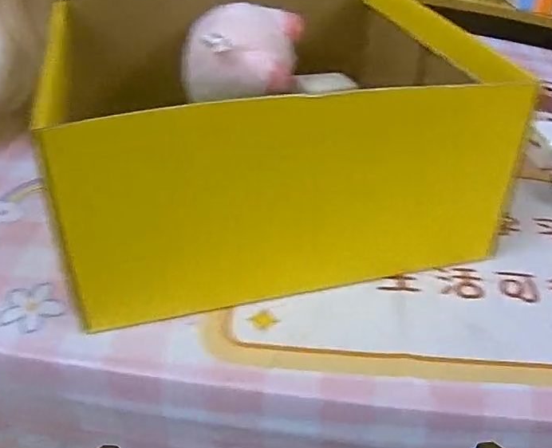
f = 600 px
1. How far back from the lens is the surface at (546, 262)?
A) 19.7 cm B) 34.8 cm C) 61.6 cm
B
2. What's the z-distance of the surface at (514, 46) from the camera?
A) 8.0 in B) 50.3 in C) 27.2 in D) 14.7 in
C
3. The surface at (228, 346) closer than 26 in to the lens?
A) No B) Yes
B
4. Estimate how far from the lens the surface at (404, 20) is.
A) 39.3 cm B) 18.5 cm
A
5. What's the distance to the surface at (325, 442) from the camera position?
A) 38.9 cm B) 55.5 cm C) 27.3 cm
C
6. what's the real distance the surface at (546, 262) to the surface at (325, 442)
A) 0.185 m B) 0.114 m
A
